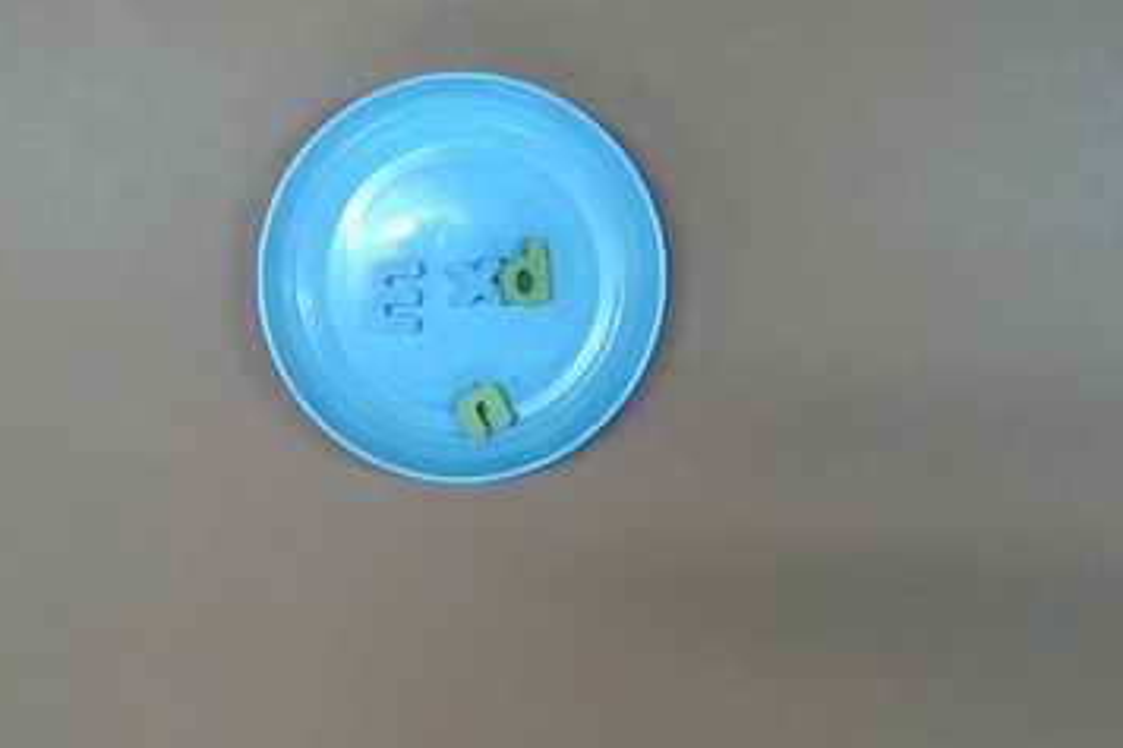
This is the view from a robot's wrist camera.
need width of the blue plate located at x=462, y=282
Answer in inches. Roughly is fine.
8 inches
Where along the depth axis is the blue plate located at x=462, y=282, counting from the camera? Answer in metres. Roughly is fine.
0.61 metres
